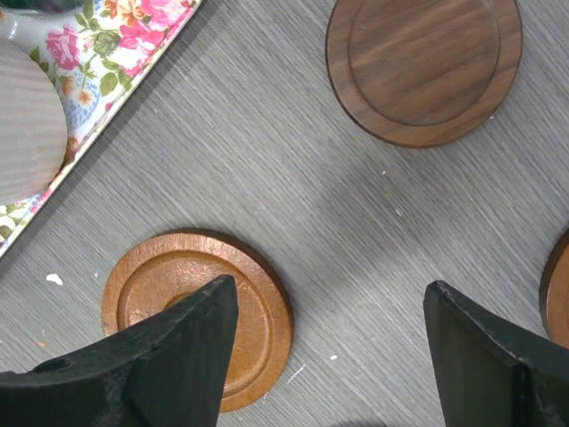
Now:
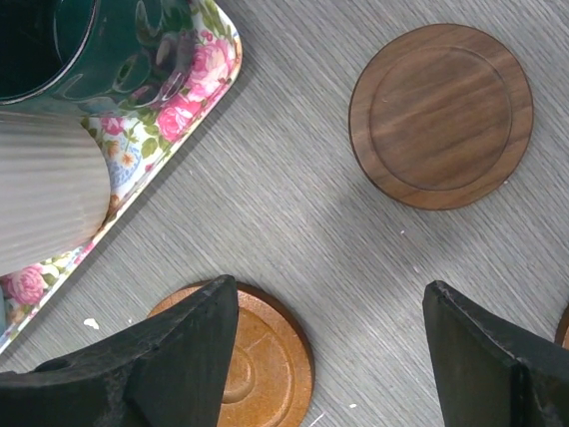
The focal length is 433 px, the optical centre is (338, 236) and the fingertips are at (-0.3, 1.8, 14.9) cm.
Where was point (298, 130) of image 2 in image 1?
[272, 62]
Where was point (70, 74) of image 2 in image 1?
out of view
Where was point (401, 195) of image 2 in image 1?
[382, 131]
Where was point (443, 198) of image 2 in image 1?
[427, 134]
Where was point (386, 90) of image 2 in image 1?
[366, 16]
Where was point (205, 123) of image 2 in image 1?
[169, 55]
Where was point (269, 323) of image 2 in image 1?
[244, 272]
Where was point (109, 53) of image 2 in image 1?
out of view
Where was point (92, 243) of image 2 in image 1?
[49, 190]
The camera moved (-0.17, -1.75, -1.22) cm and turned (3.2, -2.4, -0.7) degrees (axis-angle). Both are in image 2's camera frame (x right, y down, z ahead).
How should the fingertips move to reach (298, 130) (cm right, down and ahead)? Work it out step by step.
Same point in image 1: (272, 62)
Lens distortion: small
With the camera's turn undone = (272, 62) rotated by (-3.2, 2.4, 0.7) degrees = (294, 90)
Parallax in y = 90 - 130 = -40 px
Pixels from centre = 90 - 236 = -146 px
Depth = (focal length · move down - pixels from centre · move ahead) / parallax = (433 · (-1.75) - (-146) · (-1.22)) / (-40) = (-757.75 - 178.12) / (-40) = -935.87 / (-40) = 23.4 cm
Right of the camera = (x - centre x) · depth / focal length = (298 - 338) · 23.4 / 433 = -2.2 cm
Down from the camera = (y - centre y) · depth / focal length = (130 - 236) · 23.4 / 433 = -5.7 cm
Offset = (right, down, depth) - fingertips = (-2.2, -5.7, 23.4) - (-0.3, 1.8, 14.9) = (-1.9, -7.5, 8.5) cm
Is that point where the fingertips would close? no
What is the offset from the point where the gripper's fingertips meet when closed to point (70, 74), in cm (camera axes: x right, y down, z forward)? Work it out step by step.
Same point in image 1: out of view, so can't triangulate
Depth ≈ 15.1 cm
Right of the camera ≈ -9.5 cm
Down from the camera ≈ -5.8 cm
Offset = (right, down, depth) - fingertips = (-9.5, -5.8, 15.1) - (-0.3, 1.8, 14.9) = (-9.2, -7.6, 0.2) cm
Is that point where the fingertips would close? no
